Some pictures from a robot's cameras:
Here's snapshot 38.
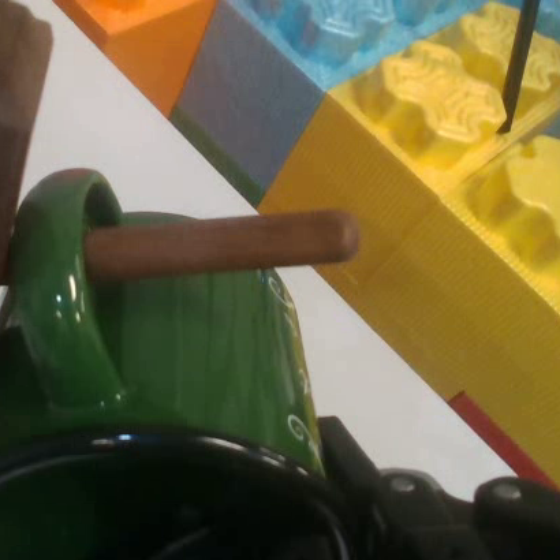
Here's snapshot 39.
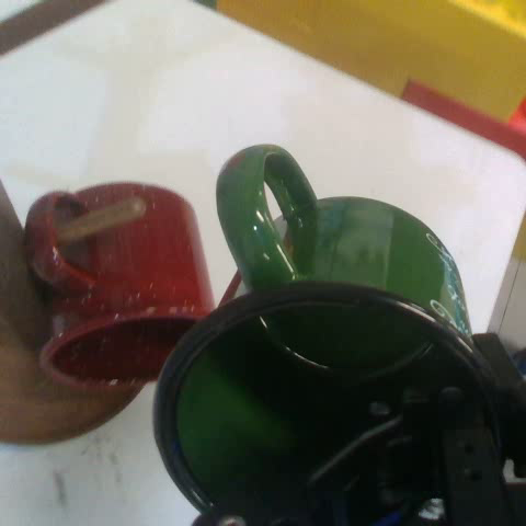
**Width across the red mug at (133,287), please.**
Best guess: 8.0 centimetres.

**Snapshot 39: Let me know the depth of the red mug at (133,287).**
Somewhere near 33.1 centimetres.

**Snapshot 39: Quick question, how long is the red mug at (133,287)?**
About 12.1 centimetres.

